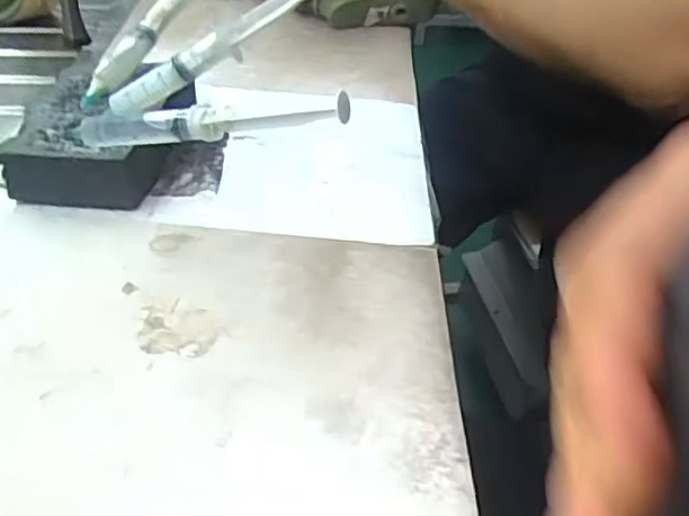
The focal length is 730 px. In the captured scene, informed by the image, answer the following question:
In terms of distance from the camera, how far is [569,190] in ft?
2.879

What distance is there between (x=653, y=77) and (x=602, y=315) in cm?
47.6

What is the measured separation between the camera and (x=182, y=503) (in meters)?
0.265

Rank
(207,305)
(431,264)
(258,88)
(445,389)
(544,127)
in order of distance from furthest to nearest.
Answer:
(544,127), (258,88), (431,264), (207,305), (445,389)

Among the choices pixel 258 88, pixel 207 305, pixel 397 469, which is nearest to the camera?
pixel 397 469

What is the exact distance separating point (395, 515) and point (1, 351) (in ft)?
0.627

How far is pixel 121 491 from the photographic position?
26.8 centimetres

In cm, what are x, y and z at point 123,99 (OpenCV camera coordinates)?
(-12.9, -9.2, 42.1)

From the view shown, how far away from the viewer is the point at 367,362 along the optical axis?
0.321 meters

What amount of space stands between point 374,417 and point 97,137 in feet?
0.743

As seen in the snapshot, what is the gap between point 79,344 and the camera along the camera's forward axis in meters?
0.324

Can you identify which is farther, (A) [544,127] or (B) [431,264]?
(A) [544,127]

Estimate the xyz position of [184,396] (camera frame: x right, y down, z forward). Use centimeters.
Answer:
(-6.7, 5.8, 30.3)

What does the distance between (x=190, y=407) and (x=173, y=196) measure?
0.542 ft

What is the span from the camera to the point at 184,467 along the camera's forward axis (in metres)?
0.275

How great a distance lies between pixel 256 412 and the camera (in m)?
0.296

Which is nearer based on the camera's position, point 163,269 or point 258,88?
point 163,269

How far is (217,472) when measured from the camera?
274 millimetres

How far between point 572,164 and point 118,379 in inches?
26.19

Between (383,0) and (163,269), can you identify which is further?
(383,0)

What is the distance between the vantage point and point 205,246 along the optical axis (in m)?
0.387

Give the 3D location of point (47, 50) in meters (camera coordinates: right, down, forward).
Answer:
(-0.305, -0.214, 0.745)

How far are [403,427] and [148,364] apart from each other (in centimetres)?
11.4
